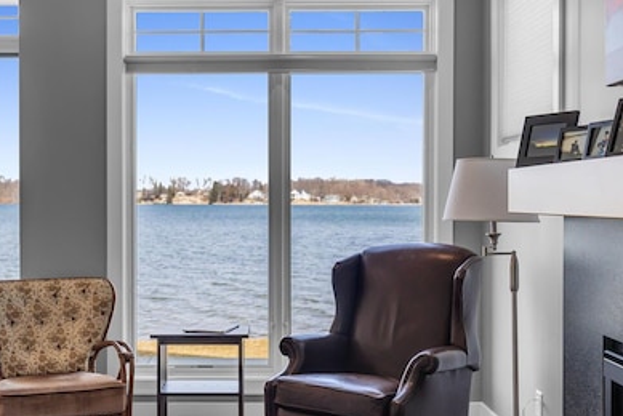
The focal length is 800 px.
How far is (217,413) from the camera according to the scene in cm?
447

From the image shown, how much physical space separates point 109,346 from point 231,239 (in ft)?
3.27

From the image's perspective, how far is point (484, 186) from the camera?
11.2 feet

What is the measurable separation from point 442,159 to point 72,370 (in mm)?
2340

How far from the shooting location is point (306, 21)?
4677mm

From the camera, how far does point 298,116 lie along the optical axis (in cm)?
470

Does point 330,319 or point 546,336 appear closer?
point 546,336

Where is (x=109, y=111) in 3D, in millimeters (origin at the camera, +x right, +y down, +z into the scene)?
(-1147, -551, 4486)

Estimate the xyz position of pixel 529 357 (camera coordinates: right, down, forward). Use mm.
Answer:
(1010, 698, 3785)

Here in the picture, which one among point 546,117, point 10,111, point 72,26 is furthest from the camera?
point 10,111

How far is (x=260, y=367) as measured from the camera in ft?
15.3

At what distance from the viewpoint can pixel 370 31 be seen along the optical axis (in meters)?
4.69

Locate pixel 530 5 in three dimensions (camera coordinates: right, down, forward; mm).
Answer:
(1042, -965, 3922)

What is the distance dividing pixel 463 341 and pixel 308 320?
1168 millimetres

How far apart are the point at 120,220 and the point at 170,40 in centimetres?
108

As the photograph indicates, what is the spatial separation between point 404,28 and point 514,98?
0.90m

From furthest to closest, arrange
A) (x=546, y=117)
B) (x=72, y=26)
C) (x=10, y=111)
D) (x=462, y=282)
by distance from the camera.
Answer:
1. (x=10, y=111)
2. (x=72, y=26)
3. (x=462, y=282)
4. (x=546, y=117)

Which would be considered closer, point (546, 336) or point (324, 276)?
point (546, 336)

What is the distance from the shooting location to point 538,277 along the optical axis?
366 cm

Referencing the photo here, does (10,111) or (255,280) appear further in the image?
(10,111)

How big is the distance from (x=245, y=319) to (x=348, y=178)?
1024mm

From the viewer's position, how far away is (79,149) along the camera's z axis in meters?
4.47

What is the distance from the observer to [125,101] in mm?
4583
